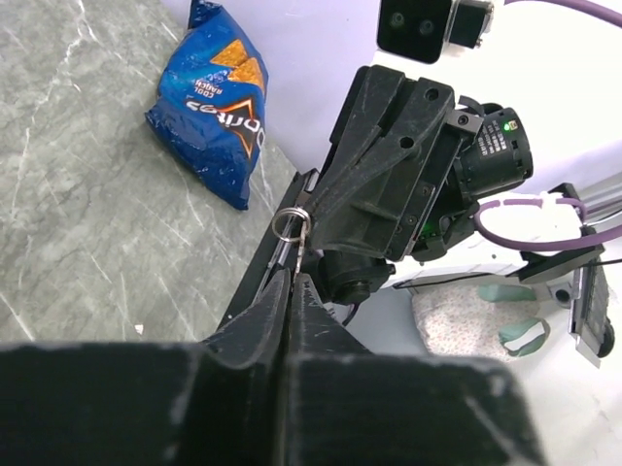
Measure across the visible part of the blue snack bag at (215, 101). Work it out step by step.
Physical size ≈ 14.3 cm
Edges: (160, 78), (262, 121)
Size in pixels = √((262 − 160)² + (121 − 78)²) = 111 px
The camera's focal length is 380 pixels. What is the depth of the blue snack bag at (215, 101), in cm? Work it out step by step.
Depth = focal length × physical size / size in pixels = 380 × 14.3 / 111 = 49.0 cm
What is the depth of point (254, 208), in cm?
56.1
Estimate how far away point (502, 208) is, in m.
0.390
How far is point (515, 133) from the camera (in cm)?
26.7
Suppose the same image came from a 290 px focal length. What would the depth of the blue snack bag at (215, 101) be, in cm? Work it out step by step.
Depth = focal length × physical size / size in pixels = 290 × 14.3 / 111 = 37.4 cm
